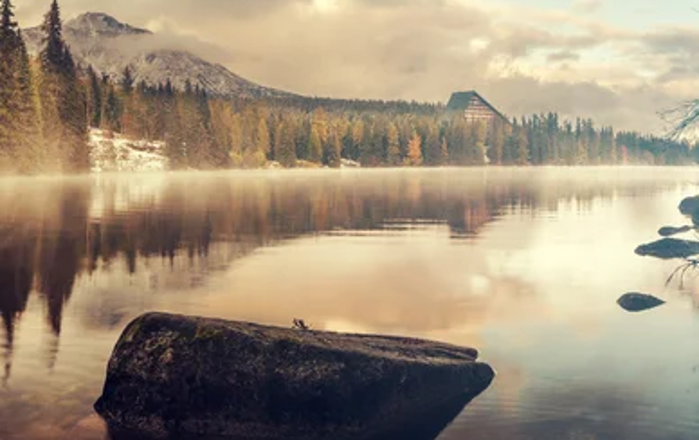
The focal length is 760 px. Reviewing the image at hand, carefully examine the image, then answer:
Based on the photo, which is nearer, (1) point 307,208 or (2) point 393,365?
(2) point 393,365

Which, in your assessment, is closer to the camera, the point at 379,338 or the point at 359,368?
the point at 359,368

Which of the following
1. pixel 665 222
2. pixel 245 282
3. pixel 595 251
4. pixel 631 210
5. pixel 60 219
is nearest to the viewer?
pixel 245 282

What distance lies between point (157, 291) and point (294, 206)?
40283mm

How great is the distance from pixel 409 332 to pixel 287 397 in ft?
25.8

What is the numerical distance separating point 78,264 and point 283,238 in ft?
43.7

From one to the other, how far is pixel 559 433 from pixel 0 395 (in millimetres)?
9014

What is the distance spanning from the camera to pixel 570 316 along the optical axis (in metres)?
21.8

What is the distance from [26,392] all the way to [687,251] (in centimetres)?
3220

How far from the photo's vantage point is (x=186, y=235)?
130 ft

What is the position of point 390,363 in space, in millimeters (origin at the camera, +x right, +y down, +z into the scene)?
(634, 2283, 12423)

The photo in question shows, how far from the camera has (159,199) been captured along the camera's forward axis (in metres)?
70.8

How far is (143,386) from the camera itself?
11617 mm

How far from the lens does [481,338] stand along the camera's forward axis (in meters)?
18.8

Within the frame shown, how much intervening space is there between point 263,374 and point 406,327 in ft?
28.3

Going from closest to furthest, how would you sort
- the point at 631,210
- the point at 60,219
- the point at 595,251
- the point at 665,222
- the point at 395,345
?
the point at 395,345 → the point at 595,251 → the point at 60,219 → the point at 665,222 → the point at 631,210

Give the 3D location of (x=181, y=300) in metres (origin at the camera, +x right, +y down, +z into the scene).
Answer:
(-4.89, 2.32, 21.97)

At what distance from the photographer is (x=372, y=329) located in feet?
63.2

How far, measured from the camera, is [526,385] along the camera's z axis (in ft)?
48.4

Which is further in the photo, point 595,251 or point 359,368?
point 595,251

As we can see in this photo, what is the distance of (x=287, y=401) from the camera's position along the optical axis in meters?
11.5

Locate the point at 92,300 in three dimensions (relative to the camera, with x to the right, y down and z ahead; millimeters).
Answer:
(-7279, 2276, 21324)

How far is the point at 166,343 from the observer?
11787 mm
